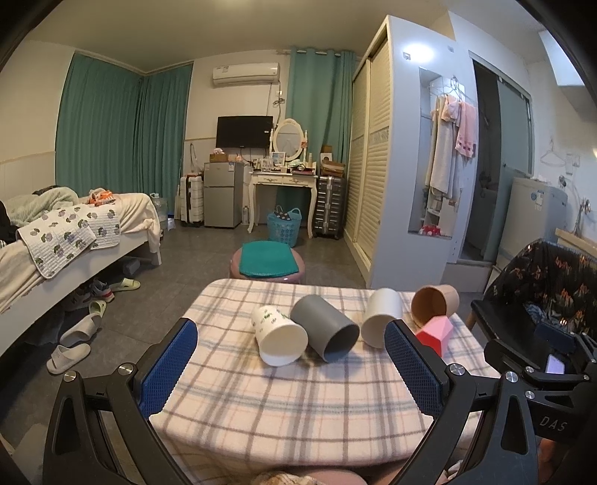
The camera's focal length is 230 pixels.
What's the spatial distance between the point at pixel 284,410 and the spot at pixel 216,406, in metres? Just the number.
0.084
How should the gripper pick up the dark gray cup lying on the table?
Close the jaws gently across its sides so that it doesn't roll away or get squeezed out of shape.
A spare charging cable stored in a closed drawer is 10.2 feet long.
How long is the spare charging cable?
The spare charging cable is 10.2 feet long.
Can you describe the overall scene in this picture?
It shows a lived-in room with a bed on the left, teal curtains, a wardrobe and a vanity table with an oval mirror at the back. In the foreground, several cups lie on their sides on a table with a plaid cloth, and two dark gripper arms reach in from the bottom.
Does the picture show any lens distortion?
Yes, it has a wide-angle fisheye look, with curved lines and dark rounded corners.
